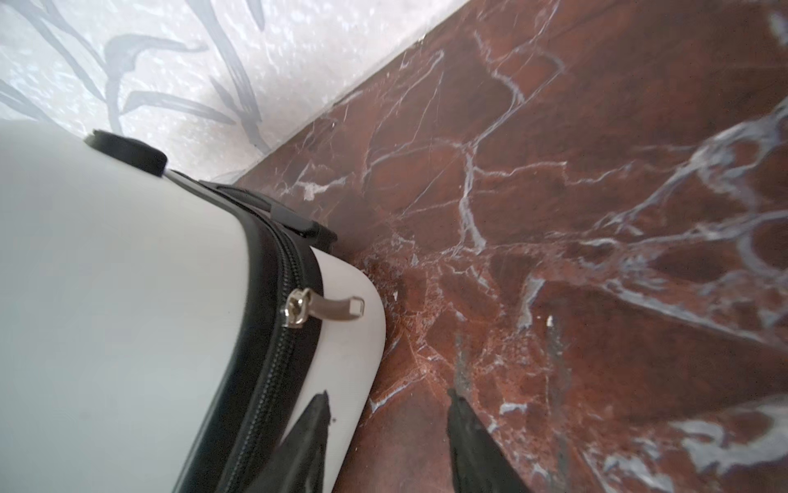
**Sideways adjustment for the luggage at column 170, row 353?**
Left by 7.9 cm

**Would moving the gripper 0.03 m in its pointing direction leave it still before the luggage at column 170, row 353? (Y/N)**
N

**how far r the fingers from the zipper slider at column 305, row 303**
5.6 cm

